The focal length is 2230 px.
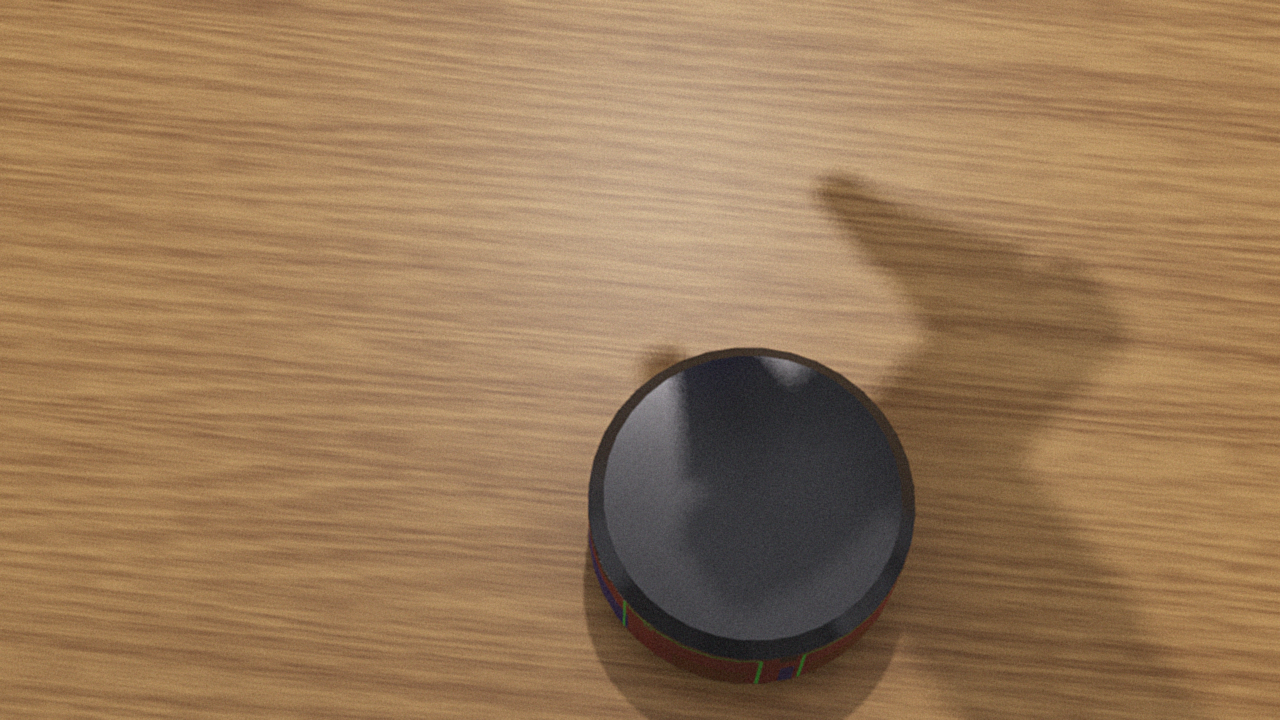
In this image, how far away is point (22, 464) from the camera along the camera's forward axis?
613 millimetres

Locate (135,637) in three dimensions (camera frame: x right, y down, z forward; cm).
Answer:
(-13.4, 7.4, 59.6)

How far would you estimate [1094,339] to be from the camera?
63.0cm

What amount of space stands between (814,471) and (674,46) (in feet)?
0.500

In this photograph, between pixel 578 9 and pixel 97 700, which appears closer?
pixel 97 700

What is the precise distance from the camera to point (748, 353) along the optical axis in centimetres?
59.1

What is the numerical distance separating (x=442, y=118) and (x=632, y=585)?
164 mm

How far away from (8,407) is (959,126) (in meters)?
0.283

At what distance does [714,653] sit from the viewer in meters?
0.564

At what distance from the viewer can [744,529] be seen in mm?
572

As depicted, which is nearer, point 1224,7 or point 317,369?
point 317,369

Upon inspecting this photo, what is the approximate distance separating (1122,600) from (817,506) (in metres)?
0.093

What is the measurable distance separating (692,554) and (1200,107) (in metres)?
0.215

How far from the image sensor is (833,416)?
584 millimetres

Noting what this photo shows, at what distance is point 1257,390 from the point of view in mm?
625

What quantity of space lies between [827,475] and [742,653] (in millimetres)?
52

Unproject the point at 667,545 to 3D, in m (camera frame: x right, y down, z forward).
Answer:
(0.007, 0.047, 0.570)

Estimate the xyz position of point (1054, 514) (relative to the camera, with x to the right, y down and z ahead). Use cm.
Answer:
(11.3, 4.2, 61.1)

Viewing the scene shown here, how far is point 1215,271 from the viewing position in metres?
0.638

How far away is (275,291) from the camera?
2.074 feet
